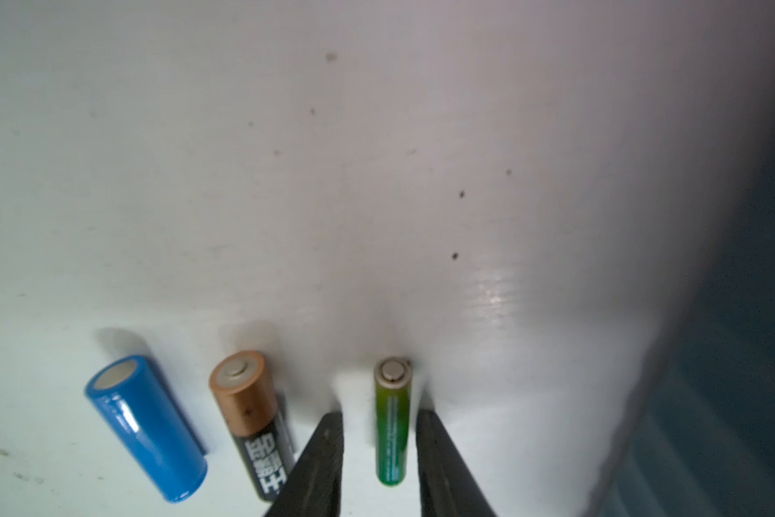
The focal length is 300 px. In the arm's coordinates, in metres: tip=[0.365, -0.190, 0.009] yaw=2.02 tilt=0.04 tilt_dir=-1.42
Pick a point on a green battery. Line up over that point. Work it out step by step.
Green battery: at (393, 419)
Where the gripper would land: (383, 426)
Error right in the image ≈ 0.003 m
Error up in the image ≈ 0.016 m
Image right, in the arm's axes = (cos(yaw), sin(yaw)) = (cos(2.02), sin(2.02)) = (-0.434, 0.901)
Image up, in the arm's axes = (-sin(yaw), cos(yaw)) = (-0.901, -0.434)
Move = error right * image right + error up * image up = 0.003 * (-0.434, 0.901) + 0.016 * (-0.901, -0.434) = (-0.016, -0.004) m
Target = tip + move = (0.365, -0.190) + (-0.016, -0.004) = (0.349, -0.194) m
Length of the move = sqrt((-0.016)^2 + (-0.004)^2) = 0.016 m
Lined up already (within 0.02 m)? 0.016 < 0.02, so yes
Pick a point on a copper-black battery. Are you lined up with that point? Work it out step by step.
Copper-black battery: at (252, 419)
Where the gripper would land: (383, 426)
Error right in the image ≈ -0.034 m
Error up in the image ≈ 0.017 m
Image right, in the arm's axes = (cos(yaw), sin(yaw)) = (cos(2.02), sin(2.02)) = (-0.434, 0.901)
Image up, in the arm's axes = (-sin(yaw), cos(yaw)) = (-0.901, -0.434)
Move = error right * image right + error up * image up = -0.034 * (-0.434, 0.901) + 0.017 * (-0.901, -0.434) = (-0.001, -0.038) m
Target = tip + move = (0.365, -0.190) + (-0.001, -0.038) = (0.364, -0.228) m
Length of the move = sqrt((-0.001)^2 + (-0.038)^2) = 0.038 m
Lined up (within 0.02 m)? 0.038 >= 0.02, so no
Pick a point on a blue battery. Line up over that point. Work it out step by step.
Blue battery: at (147, 428)
Where the gripper would land: (383, 426)
Error right in the image ≈ -0.066 m
Error up in the image ≈ 0.010 m
Image right, in the arm's axes = (cos(yaw), sin(yaw)) = (cos(2.02), sin(2.02)) = (-0.434, 0.901)
Image up, in the arm's axes = (-sin(yaw), cos(yaw)) = (-0.901, -0.434)
Move = error right * image right + error up * image up = -0.066 * (-0.434, 0.901) + 0.010 * (-0.901, -0.434) = (0.020, -0.064) m
Target = tip + move = (0.365, -0.190) + (0.020, -0.064) = (0.385, -0.254) m
Length of the move = sqrt(0.020^2 + (-0.064)^2) = 0.067 m
Lined up already (within 0.02 m)? 0.067 >= 0.02, so no
